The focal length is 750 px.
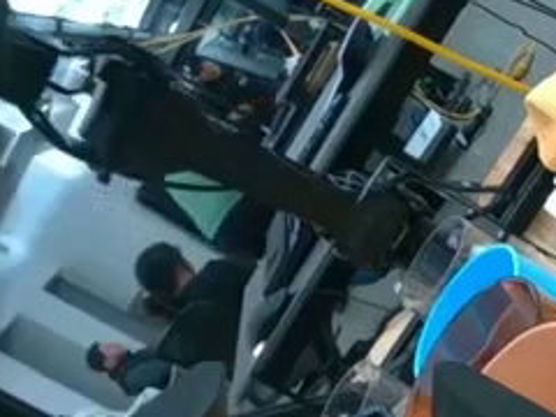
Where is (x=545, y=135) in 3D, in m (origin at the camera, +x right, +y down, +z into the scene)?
(0.226, -0.061, 0.642)

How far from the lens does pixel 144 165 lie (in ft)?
1.889

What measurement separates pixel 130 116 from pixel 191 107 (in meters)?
0.049

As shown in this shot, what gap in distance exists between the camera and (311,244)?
4.156 ft

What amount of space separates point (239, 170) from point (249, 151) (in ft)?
0.056

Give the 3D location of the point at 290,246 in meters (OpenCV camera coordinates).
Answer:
(0.021, 0.068, 1.299)

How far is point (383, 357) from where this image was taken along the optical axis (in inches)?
33.42

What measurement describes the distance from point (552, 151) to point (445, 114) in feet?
9.990

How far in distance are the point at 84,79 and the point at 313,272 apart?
69.3 cm

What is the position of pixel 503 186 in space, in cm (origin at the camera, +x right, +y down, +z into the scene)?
(23.2, -2.2, 77.8)

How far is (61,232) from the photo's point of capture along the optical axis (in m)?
4.519

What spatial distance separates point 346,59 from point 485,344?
0.928 metres

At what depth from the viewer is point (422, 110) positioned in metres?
3.654

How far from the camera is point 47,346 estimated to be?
14.220 ft

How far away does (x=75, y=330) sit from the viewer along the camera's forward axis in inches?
172.79

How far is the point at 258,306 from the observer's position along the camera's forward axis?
52.31 inches

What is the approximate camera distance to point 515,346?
0.236 m
